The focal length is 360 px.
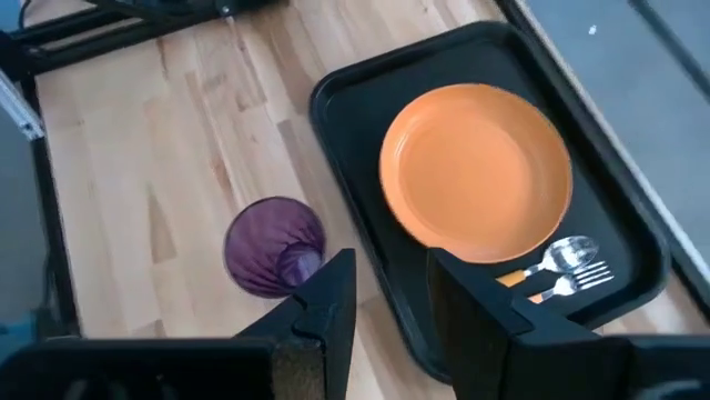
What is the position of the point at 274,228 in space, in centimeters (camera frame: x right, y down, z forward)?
(-7.9, 2.5, 32.7)

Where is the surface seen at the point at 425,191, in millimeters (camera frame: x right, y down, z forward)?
(87, -12, 489)

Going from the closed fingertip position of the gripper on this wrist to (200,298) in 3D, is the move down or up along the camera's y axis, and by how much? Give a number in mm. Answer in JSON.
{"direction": "down", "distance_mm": 105}

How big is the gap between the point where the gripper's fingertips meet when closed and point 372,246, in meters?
0.355

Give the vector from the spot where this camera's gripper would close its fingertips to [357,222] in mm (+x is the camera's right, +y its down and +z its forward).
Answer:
(-15, 10, 357)

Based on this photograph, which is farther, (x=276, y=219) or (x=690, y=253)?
(x=690, y=253)

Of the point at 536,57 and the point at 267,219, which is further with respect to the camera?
the point at 536,57

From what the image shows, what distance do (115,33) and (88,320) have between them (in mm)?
429

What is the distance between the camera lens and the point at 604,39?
5.456 feet

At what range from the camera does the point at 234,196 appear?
49.6 cm

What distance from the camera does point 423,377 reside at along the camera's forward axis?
429mm

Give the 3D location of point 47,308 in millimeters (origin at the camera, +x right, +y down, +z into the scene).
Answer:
(-388, 132, 440)

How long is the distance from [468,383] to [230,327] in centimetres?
42.9

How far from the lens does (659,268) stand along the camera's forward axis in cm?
44.7

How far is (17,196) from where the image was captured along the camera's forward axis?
494 millimetres

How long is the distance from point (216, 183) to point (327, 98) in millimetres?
201

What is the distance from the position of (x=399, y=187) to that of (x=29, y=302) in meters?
0.493

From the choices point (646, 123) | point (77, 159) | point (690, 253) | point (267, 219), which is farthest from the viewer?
point (646, 123)

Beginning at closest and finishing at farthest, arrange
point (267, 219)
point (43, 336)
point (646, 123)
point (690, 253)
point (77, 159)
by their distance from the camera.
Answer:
point (267, 219)
point (43, 336)
point (690, 253)
point (77, 159)
point (646, 123)

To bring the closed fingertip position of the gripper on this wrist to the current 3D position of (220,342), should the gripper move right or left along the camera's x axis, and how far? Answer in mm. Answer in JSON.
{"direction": "left", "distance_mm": 24}

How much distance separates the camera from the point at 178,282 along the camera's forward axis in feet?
1.512

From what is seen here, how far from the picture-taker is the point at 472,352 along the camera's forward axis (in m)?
0.075

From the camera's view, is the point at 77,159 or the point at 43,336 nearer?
the point at 43,336

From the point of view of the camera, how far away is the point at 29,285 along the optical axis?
45.6 cm

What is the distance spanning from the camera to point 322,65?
0.559m

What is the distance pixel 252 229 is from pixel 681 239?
53.5 centimetres

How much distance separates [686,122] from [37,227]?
7.025 feet
